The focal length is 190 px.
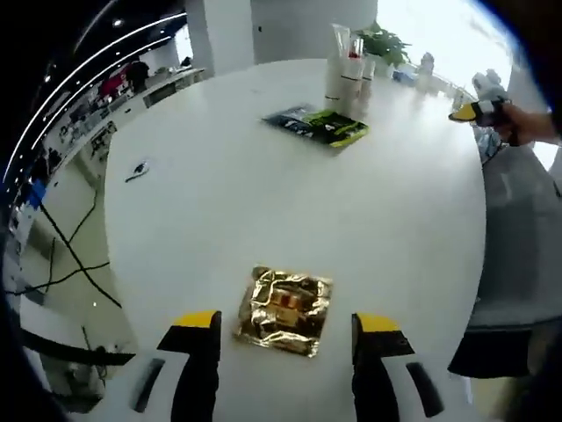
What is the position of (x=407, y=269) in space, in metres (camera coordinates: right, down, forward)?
(0.111, 0.037, 0.144)

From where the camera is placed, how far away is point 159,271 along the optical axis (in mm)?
153

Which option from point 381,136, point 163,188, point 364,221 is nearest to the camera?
point 364,221

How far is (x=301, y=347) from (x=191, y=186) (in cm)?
21.3

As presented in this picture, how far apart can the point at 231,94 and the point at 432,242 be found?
0.565 meters

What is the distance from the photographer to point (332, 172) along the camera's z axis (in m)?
0.207

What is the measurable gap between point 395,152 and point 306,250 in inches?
8.41

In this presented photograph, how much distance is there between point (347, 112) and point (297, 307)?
0.318 metres

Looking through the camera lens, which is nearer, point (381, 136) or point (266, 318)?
point (266, 318)

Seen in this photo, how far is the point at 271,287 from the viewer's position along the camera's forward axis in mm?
144

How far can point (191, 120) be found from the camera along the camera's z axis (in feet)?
1.079

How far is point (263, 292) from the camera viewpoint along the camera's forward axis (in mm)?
142

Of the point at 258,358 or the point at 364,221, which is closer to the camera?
the point at 258,358

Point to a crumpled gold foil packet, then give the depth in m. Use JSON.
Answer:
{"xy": [284, 309], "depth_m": 0.135}

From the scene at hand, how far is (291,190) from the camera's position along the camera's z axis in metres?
0.195

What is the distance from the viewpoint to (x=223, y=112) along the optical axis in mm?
327

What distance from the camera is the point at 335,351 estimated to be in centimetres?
11.6

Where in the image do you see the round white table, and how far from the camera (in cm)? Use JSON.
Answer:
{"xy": [263, 211], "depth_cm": 18.2}

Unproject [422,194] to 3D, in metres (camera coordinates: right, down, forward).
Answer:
(0.172, -0.044, 0.188)

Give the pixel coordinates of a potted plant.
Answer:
[385,39]
